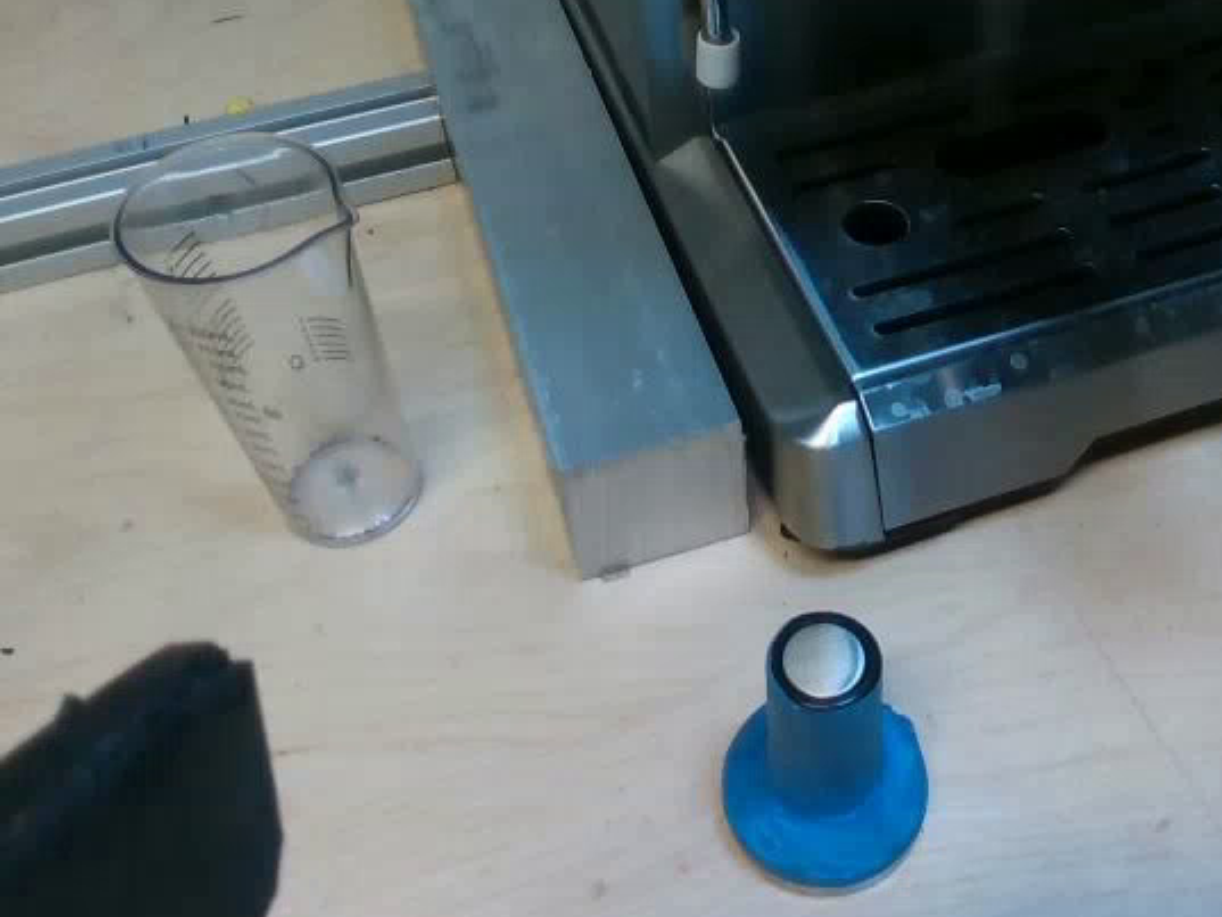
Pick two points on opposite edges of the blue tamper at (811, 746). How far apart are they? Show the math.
Physical size ≈ 4.6 cm
Opposite edges: (747, 721), (927, 792)
Apparent size = √((927 - 747)² + (792 - 721)²) = 193 px
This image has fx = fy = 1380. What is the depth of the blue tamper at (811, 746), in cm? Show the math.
Depth = focal length × physical size / apparent size = 1380 × 4.6 / 193 = 32.9 cm
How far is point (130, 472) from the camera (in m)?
0.425
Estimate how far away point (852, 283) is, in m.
0.385
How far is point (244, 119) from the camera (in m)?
0.486
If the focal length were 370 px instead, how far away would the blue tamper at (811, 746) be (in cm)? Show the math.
Depth = focal length × physical size / apparent size = 370 × 4.6 / 193 = 8.8 cm
